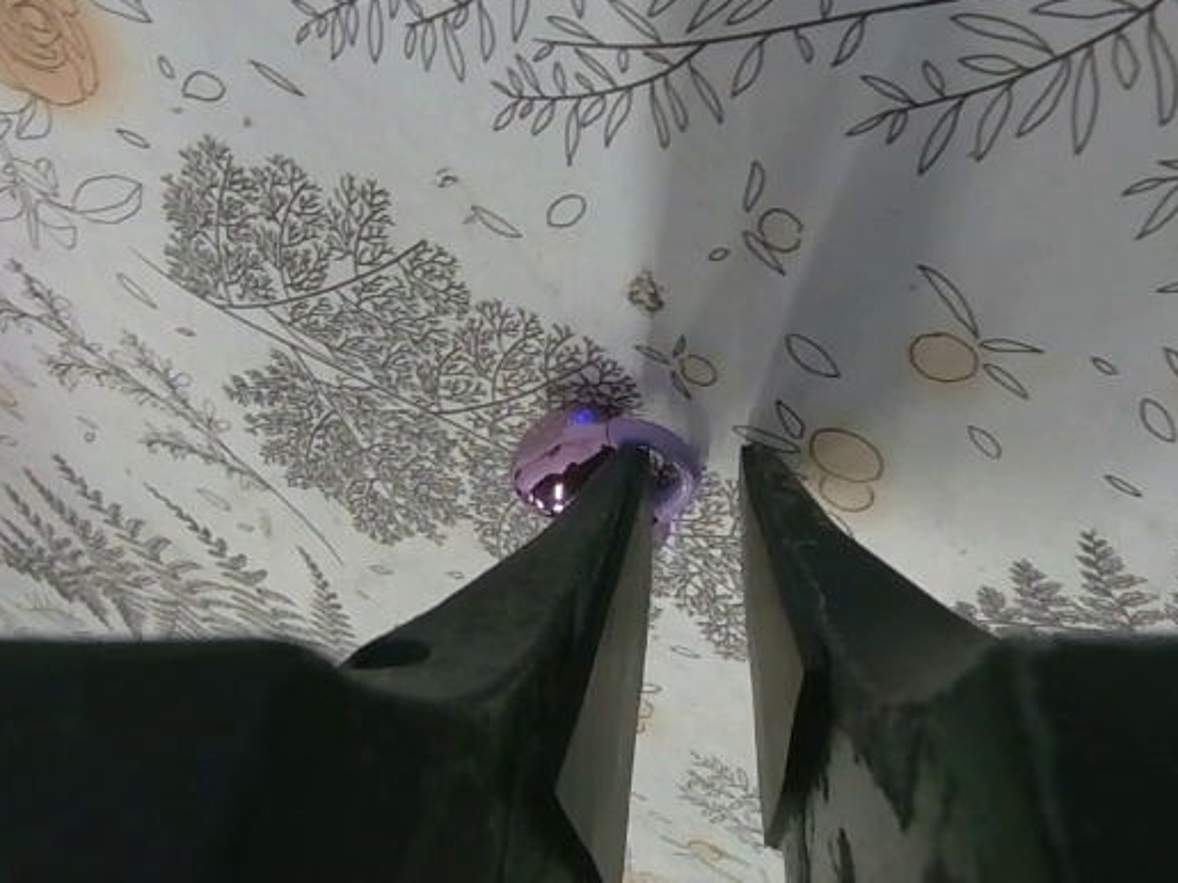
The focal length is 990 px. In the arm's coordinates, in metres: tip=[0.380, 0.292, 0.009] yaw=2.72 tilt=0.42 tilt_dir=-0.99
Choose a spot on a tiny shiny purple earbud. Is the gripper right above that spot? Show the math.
Tiny shiny purple earbud: pixel (566, 447)
Going straight down, the gripper lands at: (705, 447)
Offset right in the image ≈ -0.021 m
Offset up in the image ≈ -0.002 m
Image right, in the arm's axes = (cos(yaw), sin(yaw)) = (cos(2.72), sin(2.72)) = (-0.912, 0.409)
Image up, in the arm's axes = (-sin(yaw), cos(yaw)) = (-0.409, -0.912)
Move = offset right * image right + offset up * image up = -0.021 * (-0.912, 0.409) + (-0.002) * (-0.409, -0.912) = (0.020, -0.007) m
Target = tip + move = (0.380, 0.292) + (0.020, -0.007) = (0.400, 0.285) m
Distance to move = sqrt(0.020^2 + (-0.007)^2) = 0.021 m
Lined up (within 0.02 m)? 0.021 >= 0.02, so no
